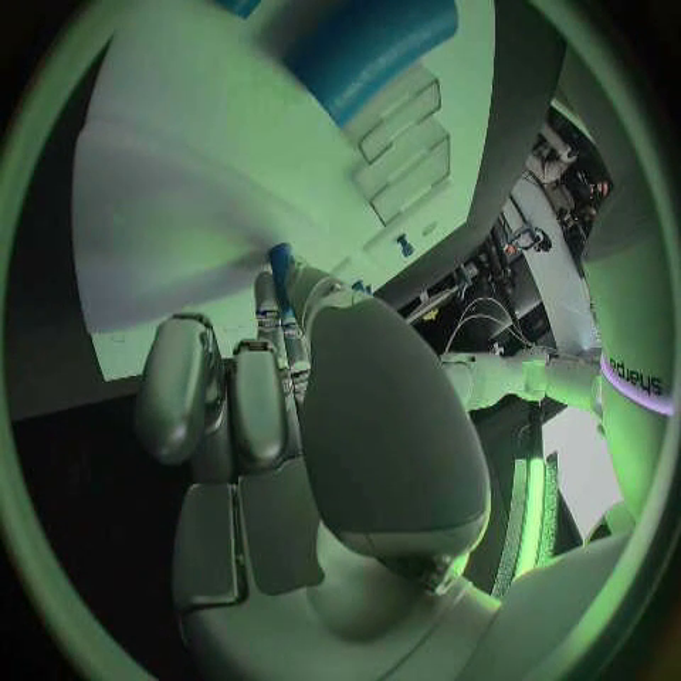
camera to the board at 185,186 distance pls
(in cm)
6.3 cm
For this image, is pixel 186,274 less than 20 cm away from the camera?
yes
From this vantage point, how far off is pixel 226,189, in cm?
7.8 cm
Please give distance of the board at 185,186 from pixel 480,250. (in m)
0.802 m
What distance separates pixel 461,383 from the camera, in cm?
34.9 cm
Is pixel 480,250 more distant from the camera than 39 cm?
yes
